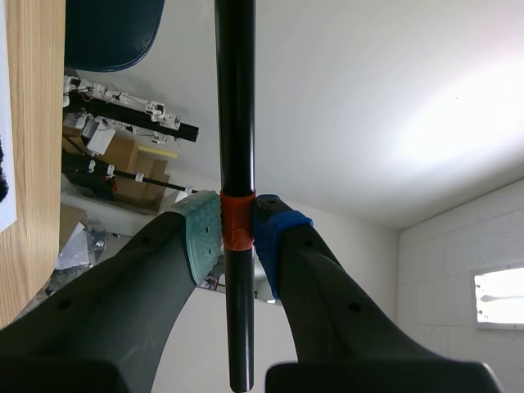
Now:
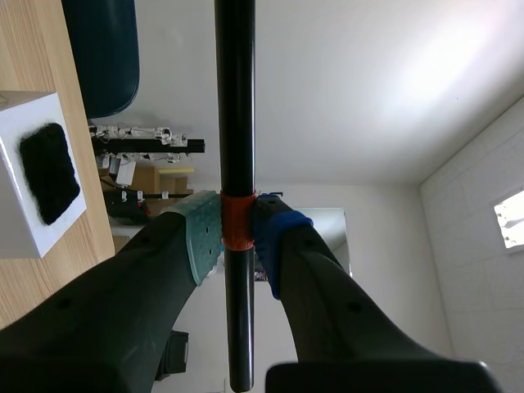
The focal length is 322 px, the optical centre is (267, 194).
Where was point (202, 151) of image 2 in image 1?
[193, 139]
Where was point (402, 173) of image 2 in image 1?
[388, 215]
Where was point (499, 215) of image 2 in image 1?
[477, 286]
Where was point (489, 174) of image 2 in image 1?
[477, 242]
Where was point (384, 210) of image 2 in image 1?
[360, 247]
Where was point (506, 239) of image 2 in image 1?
[479, 312]
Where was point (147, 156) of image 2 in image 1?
[130, 129]
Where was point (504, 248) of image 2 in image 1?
[475, 321]
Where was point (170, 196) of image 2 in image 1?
[145, 179]
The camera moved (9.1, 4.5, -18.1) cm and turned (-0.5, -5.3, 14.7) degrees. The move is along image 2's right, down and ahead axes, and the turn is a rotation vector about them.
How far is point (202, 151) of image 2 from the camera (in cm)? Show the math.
In image 1: (193, 139)
Lens distortion: small
Without the rotation = (193, 139) rotated by (0.5, 5.3, -14.7) degrees = (212, 154)
Disparity in x = 212 - 202 = 10 px
Pixels from centre = 212 - 267 = -55 px
Depth = (focal length * move right - pixels from centre * move ahead) / disparity = (322 * 9.1 - (-55) * (-18.1)) / 10 = (2930.2 - 995.5) / 10 = 1934.7 / 10 = 193.5 cm
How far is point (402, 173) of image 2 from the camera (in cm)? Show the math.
In image 1: (388, 215)
Lens distortion: small
Without the rotation = (388, 215) rotated by (0.5, 5.3, -14.7) degrees = (424, 176)
Disparity in x = 424 - 402 = 22 px
Pixels from centre = 424 - 267 = 157 px
Depth = (focal length * move right - pixels from centre * move ahead) / disparity = (322 * 9.1 - 157 * (-18.1)) / 22 = (2930.2 - (-2841.7)) / 22 = 5771.9 / 22 = 262.4 cm
